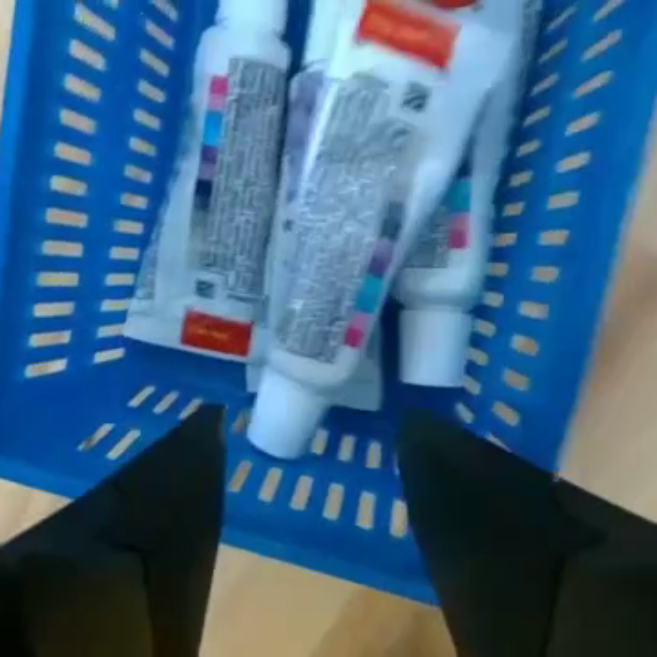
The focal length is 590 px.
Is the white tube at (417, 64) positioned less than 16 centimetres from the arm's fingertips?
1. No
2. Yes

2.

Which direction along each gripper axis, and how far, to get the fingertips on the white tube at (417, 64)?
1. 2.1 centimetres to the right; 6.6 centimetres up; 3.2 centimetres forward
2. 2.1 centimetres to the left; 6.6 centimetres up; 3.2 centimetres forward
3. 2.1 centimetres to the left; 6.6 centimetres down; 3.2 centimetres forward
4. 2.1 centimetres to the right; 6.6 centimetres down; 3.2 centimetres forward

1.

